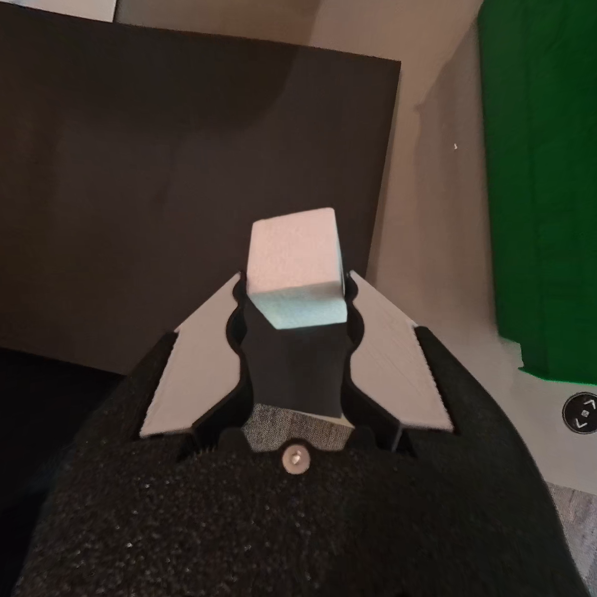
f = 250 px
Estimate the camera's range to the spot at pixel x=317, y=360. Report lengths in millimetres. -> 193 millimetres.
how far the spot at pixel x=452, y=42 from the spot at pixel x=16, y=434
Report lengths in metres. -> 0.437 metres.
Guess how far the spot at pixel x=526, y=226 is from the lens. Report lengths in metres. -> 0.166 metres.
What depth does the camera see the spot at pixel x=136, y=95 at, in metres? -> 0.209 metres.
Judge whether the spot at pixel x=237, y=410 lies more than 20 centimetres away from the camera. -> No.
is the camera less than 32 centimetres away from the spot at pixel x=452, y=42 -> Yes.
